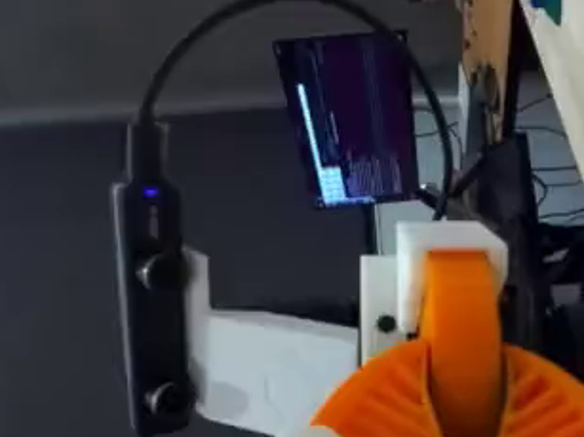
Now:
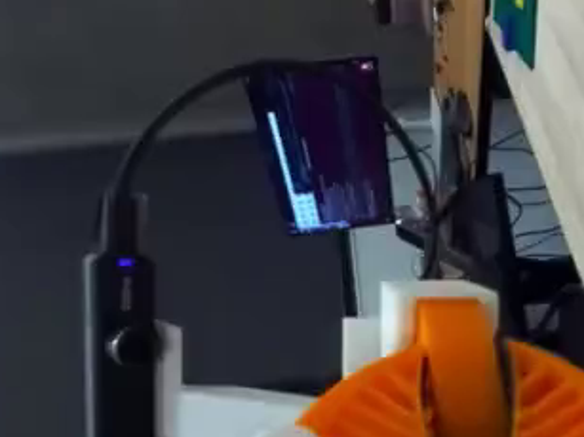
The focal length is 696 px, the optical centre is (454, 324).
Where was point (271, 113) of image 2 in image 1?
[300, 85]
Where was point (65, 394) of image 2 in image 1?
[95, 359]
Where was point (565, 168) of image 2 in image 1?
out of view
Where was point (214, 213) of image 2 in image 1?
[242, 187]
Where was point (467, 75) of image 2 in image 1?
[495, 46]
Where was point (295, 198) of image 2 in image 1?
[322, 172]
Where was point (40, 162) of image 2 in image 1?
[74, 133]
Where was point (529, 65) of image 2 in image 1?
[556, 21]
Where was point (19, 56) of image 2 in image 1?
[56, 27]
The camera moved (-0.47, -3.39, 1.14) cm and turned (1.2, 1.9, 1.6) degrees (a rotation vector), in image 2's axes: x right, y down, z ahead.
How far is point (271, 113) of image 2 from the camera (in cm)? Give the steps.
Same point in image 1: (300, 85)
Lens distortion: small
With the camera's turn undone = (300, 85) rotated by (-1.2, -1.9, -1.6) degrees = (270, 104)
Disparity in y = 104 − 113 = -9 px, too small to triangulate
Estimated depth ≈ 221.4 cm
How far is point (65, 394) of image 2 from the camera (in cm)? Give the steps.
Same point in image 1: (95, 359)
Lens distortion: small
With the camera's turn undone = (95, 359) rotated by (-1.2, -1.9, -1.6) degrees = (66, 385)
Disparity in y = 385 − 394 = -9 px, too small to triangulate
Estimated depth ≈ 260.4 cm
